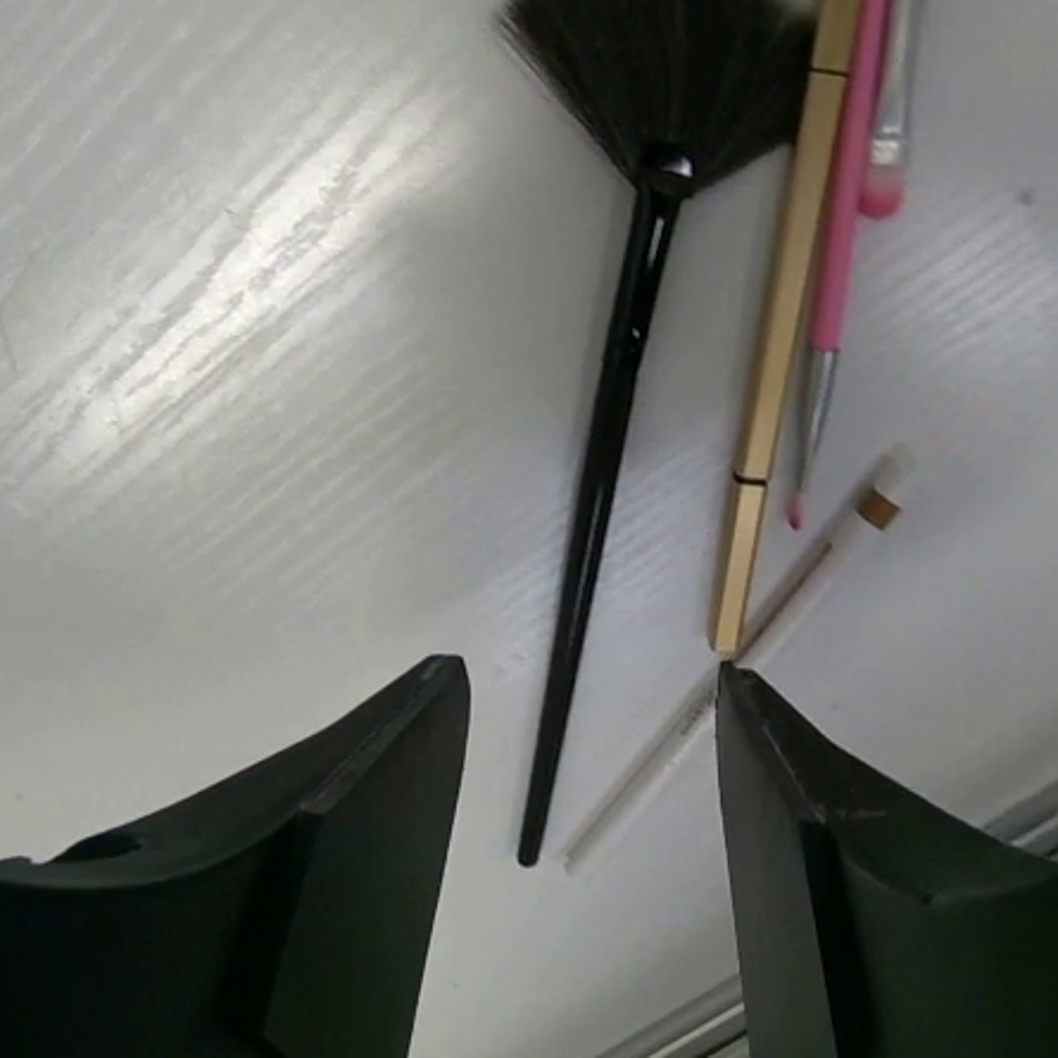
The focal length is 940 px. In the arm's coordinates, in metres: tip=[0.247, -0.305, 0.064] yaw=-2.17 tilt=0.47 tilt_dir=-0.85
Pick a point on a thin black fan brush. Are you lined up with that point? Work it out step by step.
Thin black fan brush: at (619, 452)
Where the gripper would land: (564, 556)
Error right in the image ~ 0.011 m
Error up in the image ~ 0.023 m
Image right, in the arm's axes = (cos(yaw), sin(yaw)) = (cos(-2.17), sin(-2.17)) = (-0.564, -0.826)
Image up, in the arm's axes = (-sin(yaw), cos(yaw)) = (0.826, -0.564)
Move = error right * image right + error up * image up = 0.011 * (-0.564, -0.826) + 0.023 * (0.826, -0.564) = (0.013, -0.022) m
Target = tip + move = (0.247, -0.305) + (0.013, -0.022) = (0.260, -0.327) m
Distance to move = sqrt(0.013**2 + (-0.022)**2) = 0.026 m
Lined up (within 0.02 m)? 0.026 >= 0.02, so no
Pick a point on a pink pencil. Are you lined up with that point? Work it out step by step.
Pink pencil: at (842, 238)
Where the gripper would land: (564, 556)
Error right in the image ~ 0.051 m
Error up in the image ~ 0.064 m
Image right, in the arm's axes = (cos(yaw), sin(yaw)) = (cos(-2.17), sin(-2.17)) = (-0.564, -0.826)
Image up, in the arm's axes = (-sin(yaw), cos(yaw)) = (0.826, -0.564)
Move = error right * image right + error up * image up = 0.051 * (-0.564, -0.826) + 0.064 * (0.826, -0.564) = (0.024, -0.078) m
Target = tip + move = (0.247, -0.305) + (0.024, -0.078) = (0.271, -0.383) m
Distance to move = sqrt(0.024**2 + (-0.078)**2) = 0.082 m
Lined up (within 0.02 m)? 0.082 >= 0.02, so no
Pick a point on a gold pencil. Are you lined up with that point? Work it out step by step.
Gold pencil: at (785, 357)
Where the gripper would land: (564, 556)
Error right in the image ~ 0.043 m
Error up in the image ~ 0.042 m
Image right, in the arm's axes = (cos(yaw), sin(yaw)) = (cos(-2.17), sin(-2.17)) = (-0.564, -0.826)
Image up, in the arm's axes = (-sin(yaw), cos(yaw)) = (0.826, -0.564)
Move = error right * image right + error up * image up = 0.043 * (-0.564, -0.826) + 0.042 * (0.826, -0.564) = (0.010, -0.059) m
Target = tip + move = (0.247, -0.305) + (0.010, -0.059) = (0.257, -0.364) m
Distance to move = sqrt(0.010**2 + (-0.059)**2) = 0.060 m
Lined up (within 0.02 m)? 0.060 >= 0.02, so no
